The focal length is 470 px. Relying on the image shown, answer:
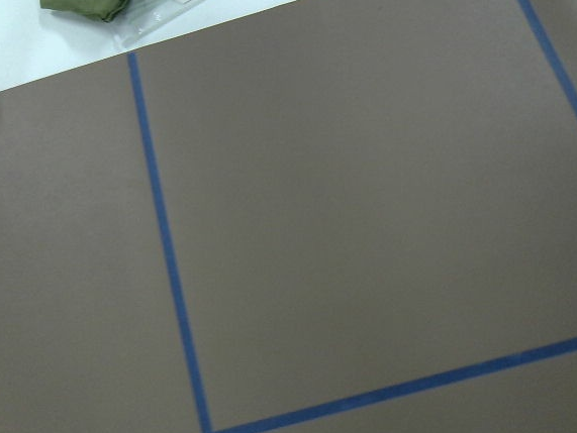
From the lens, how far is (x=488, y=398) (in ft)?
1.171

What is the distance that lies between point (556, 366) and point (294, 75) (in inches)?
13.13

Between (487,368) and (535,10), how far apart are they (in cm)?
33.0

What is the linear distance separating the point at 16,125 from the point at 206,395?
0.328 meters

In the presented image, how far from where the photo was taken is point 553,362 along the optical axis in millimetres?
355

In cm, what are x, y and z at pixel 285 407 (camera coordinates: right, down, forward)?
(-0.2, 15.3, 37.6)

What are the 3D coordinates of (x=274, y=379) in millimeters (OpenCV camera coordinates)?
(-12, 133, 383)

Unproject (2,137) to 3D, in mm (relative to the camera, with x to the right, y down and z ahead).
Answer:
(-287, -79, 476)

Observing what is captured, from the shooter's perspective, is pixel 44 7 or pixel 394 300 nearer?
pixel 394 300

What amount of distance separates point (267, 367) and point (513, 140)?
0.285m

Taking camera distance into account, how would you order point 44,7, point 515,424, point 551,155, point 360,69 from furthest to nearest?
point 44,7 > point 360,69 > point 551,155 > point 515,424

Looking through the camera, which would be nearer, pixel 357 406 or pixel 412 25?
pixel 357 406

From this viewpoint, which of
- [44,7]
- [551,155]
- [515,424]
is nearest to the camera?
[515,424]

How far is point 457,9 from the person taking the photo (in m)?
0.447

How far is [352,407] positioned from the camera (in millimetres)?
369

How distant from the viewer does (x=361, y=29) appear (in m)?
0.454

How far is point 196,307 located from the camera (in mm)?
405

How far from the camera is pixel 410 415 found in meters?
0.362

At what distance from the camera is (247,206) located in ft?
1.388

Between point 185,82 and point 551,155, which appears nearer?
point 551,155

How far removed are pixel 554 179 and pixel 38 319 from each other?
0.462 metres

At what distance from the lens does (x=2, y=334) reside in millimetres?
421

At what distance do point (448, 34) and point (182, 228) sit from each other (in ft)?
1.002
